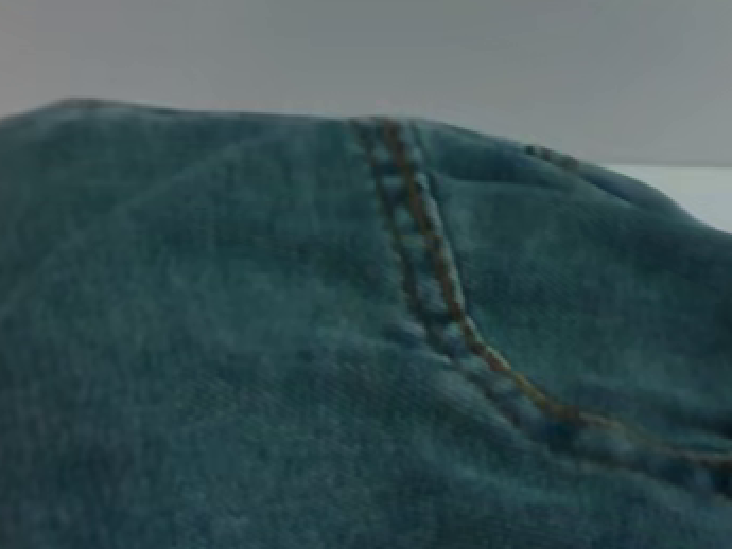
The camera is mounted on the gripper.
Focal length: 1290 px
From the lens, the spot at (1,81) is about 31.4 centimetres away.
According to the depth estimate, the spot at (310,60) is 35.1 centimetres from the camera.
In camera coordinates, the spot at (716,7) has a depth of 40.9 centimetres.
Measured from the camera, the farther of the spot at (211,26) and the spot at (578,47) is the spot at (578,47).
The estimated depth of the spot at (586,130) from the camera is 41.4 centimetres.
